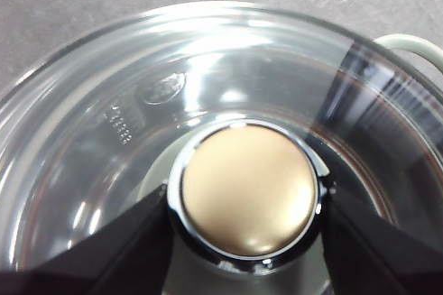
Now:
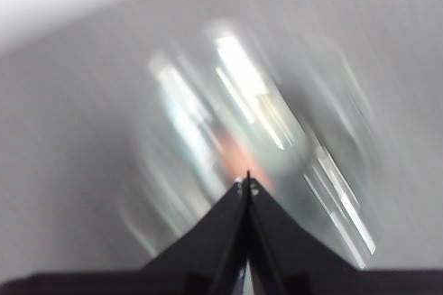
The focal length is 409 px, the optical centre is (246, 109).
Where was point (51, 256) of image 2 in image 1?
out of view
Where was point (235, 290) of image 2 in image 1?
on the gripper
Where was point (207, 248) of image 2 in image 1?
on the gripper
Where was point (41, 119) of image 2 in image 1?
out of view
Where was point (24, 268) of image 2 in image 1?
out of view
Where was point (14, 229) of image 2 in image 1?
out of view
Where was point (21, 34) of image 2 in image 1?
out of view
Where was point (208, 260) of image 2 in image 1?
on the gripper
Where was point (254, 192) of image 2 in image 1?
on the gripper
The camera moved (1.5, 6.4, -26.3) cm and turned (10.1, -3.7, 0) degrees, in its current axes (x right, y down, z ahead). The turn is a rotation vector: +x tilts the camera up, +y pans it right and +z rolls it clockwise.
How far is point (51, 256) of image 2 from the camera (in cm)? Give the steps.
Match in image 1: out of view, so can't triangulate
Estimated depth ≈ 49.8 cm
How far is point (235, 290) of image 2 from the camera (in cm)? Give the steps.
Match in image 1: it moves with the camera, so can't triangulate
Estimated depth ≈ 10.6 cm
